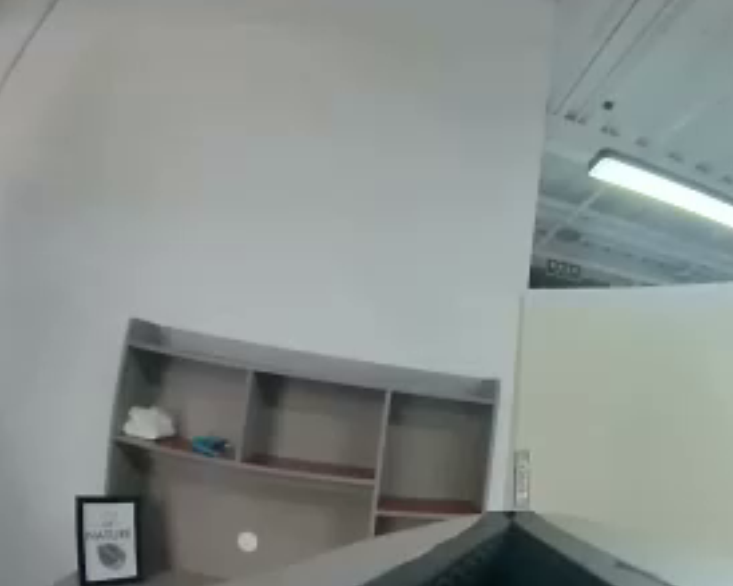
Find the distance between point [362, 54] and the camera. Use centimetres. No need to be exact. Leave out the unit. 126
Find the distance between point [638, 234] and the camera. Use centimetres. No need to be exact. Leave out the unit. 260
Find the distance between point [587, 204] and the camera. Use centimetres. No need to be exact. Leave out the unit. 245
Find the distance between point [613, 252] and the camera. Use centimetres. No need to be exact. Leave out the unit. 314
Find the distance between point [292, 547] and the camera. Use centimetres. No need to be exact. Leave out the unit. 96
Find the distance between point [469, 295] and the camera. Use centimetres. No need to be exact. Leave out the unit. 107
